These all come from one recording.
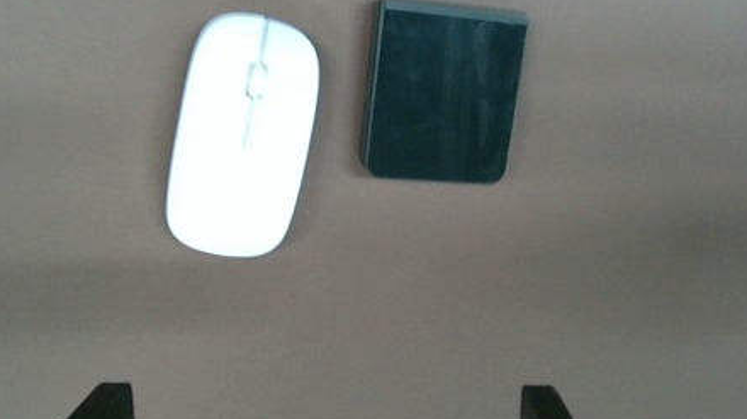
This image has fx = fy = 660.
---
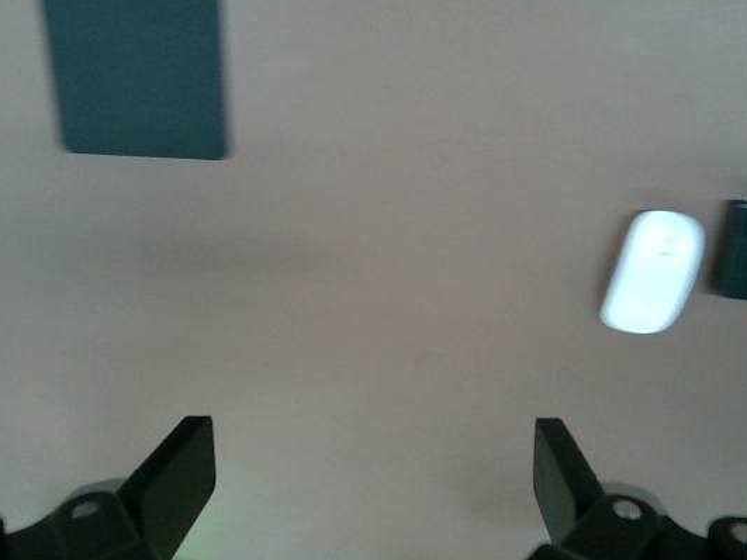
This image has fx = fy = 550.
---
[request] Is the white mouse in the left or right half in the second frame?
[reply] right
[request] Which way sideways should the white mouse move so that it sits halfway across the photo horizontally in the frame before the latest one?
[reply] right
